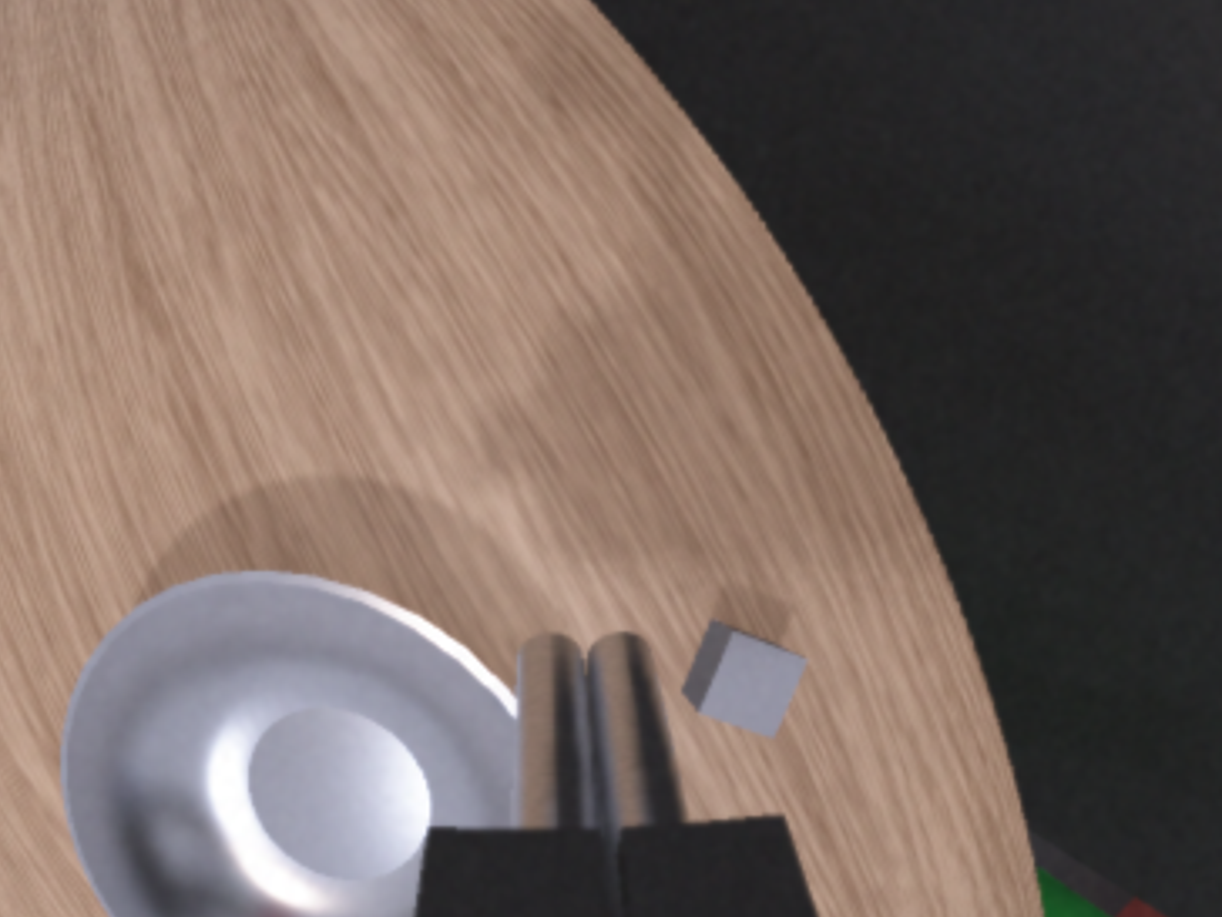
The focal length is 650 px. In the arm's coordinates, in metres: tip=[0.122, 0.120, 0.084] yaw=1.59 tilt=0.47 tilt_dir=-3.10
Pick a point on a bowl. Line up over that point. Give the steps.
Bowl: pixel (280, 794)
Where the gripper would land: (567, 613)
Gap right in the image: about -0.109 m
Gap up in the image: about -0.072 m
Image right, in the arm's axes = (cos(yaw), sin(yaw)) = (cos(1.59), sin(1.59)) = (-0.019, 1.000)
Image up, in the arm's axes = (-sin(yaw), cos(yaw)) = (-1.000, -0.019)
Move = gap right * image right + gap up * image up = -0.109 * (-0.019, 1.000) + (-0.072) * (-1.000, -0.019) = (0.074, -0.108) m
Goal = tip + move = (0.122, 0.120) + (0.074, -0.108) = (0.196, 0.012) m
Distance to move = sqrt(0.074^2 + (-0.108)^2) = 0.131 m
Already lined up (within 0.02 m)? 0.131 >= 0.02, so no
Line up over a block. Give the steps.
Block: pixel (743, 680)
Where the gripper would land: (567, 613)
Gap right in the image: about 0.056 m
Gap up in the image: about -0.019 m
Image right, in the arm's axes = (cos(yaw), sin(yaw)) = (cos(1.59), sin(1.59)) = (-0.019, 1.000)
Image up, in the arm's axes = (-sin(yaw), cos(yaw)) = (-1.000, -0.019)
Move = gap right * image right + gap up * image up = 0.056 * (-0.019, 1.000) + (-0.019) * (-1.000, -0.019) = (0.018, 0.056) m
Goal = tip + move = (0.122, 0.120) + (0.018, 0.056) = (0.140, 0.176) m
Distance to move = sqrt(0.018^2 + 0.056^2) = 0.059 m
Already lined up (within 0.02 m)? 0.059 >= 0.02, so no
